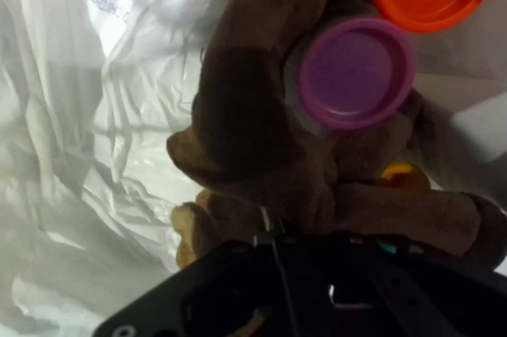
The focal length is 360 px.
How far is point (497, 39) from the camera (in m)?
0.163
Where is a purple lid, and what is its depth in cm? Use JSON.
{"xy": [357, 73], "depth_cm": 16.3}
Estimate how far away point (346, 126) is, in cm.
17.1
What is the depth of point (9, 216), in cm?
15.1
